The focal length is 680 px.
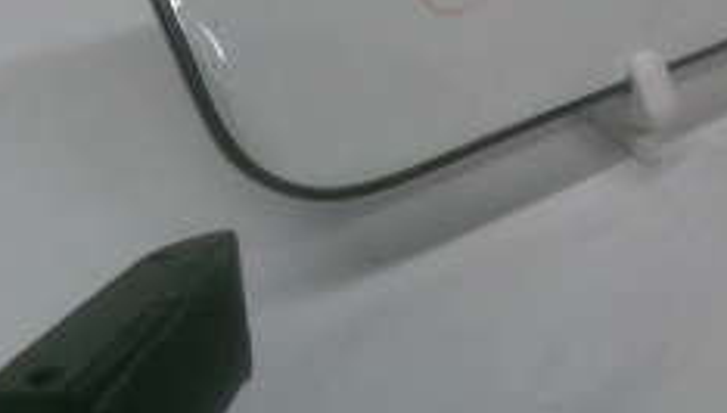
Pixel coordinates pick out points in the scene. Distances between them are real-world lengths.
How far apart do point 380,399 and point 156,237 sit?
85mm

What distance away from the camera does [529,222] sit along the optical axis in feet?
0.649

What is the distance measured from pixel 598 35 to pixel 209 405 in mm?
160

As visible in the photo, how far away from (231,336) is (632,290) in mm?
126

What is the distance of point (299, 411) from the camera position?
0.164 metres

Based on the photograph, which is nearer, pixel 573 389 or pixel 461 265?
pixel 573 389

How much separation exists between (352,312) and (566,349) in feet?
0.188

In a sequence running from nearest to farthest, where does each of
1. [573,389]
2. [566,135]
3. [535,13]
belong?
[573,389], [535,13], [566,135]

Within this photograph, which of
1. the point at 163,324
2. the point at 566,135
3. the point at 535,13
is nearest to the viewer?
the point at 163,324

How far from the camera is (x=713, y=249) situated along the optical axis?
183mm

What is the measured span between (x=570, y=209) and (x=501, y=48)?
0.053m

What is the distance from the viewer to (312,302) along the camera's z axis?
18.6 centimetres

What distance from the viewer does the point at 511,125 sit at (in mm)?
187

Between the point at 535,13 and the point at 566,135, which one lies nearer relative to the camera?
the point at 535,13

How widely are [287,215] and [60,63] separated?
0.402 feet

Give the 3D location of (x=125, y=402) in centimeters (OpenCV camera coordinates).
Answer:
(-2.2, 1.9, 6.8)

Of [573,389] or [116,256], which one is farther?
[116,256]

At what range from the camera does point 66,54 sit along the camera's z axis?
27.6cm

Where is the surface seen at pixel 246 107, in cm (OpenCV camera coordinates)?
(-2.7, -2.4, 16.8)

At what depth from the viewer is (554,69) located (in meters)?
0.190

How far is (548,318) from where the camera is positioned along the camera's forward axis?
17.4 centimetres

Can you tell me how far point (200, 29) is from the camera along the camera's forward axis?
0.542 ft

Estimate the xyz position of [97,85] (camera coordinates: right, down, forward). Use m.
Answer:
(-0.093, -0.043, 0.261)
